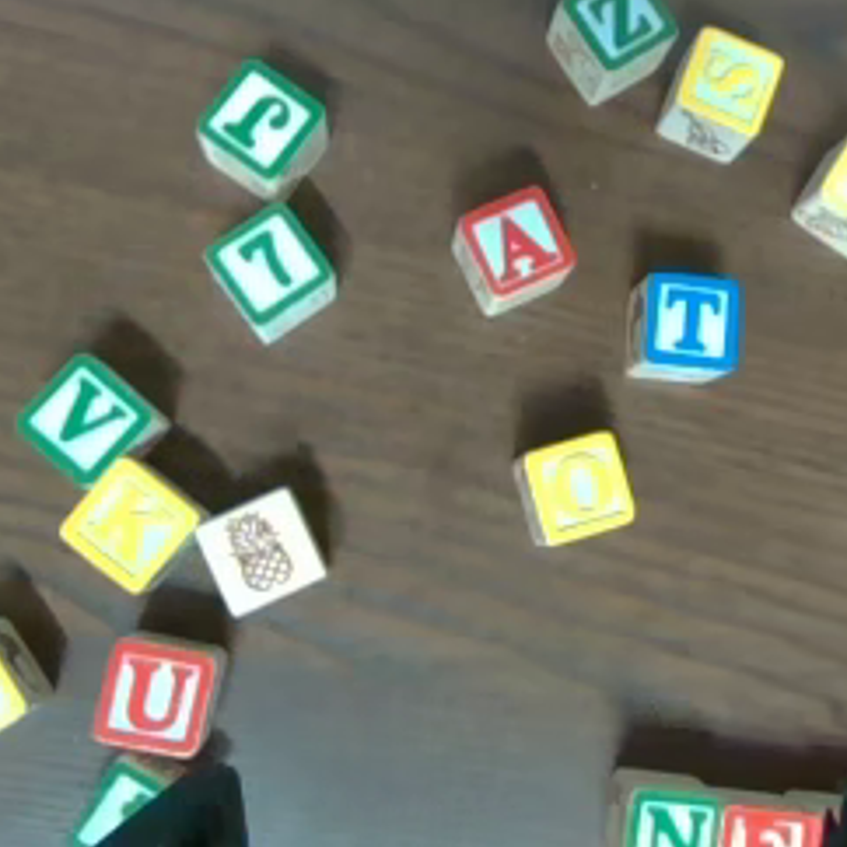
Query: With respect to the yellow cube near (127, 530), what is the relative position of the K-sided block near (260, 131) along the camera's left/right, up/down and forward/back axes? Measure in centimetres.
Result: 3.5 cm to the right, 12.2 cm up, 1.7 cm forward
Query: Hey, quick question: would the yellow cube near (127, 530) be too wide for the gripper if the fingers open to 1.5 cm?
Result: Yep
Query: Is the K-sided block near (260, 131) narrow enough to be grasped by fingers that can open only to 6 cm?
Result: Yep
